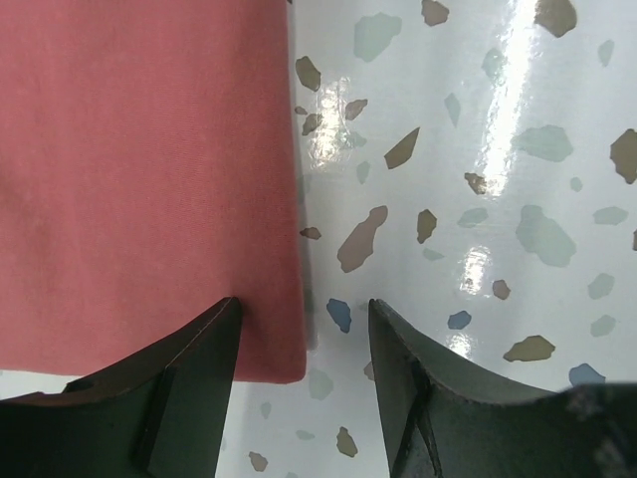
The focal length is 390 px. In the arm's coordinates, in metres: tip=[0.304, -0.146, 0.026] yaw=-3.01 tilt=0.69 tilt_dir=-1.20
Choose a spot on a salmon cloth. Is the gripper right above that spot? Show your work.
Salmon cloth: pixel (149, 194)
Going straight down, the gripper lands at: (313, 292)
Gap right in the image ≈ -0.068 m
Gap up in the image ≈ 0.041 m
Image right, in the arm's axes = (cos(yaw), sin(yaw)) = (cos(-3.01), sin(-3.01)) = (-0.991, -0.131)
Image up, in the arm's axes = (-sin(yaw), cos(yaw)) = (0.131, -0.991)
Move = gap right · image right + gap up · image up = -0.068 · (-0.991, -0.131) + 0.041 · (0.131, -0.991) = (0.073, -0.032) m
New position = tip + move = (0.304, -0.146) + (0.073, -0.032) = (0.377, -0.178) m
Length of the move = √(0.073² + (-0.032)²) = 0.080 m
Lined up (within 0.02 m)? 0.080 ≥ 0.02, so no
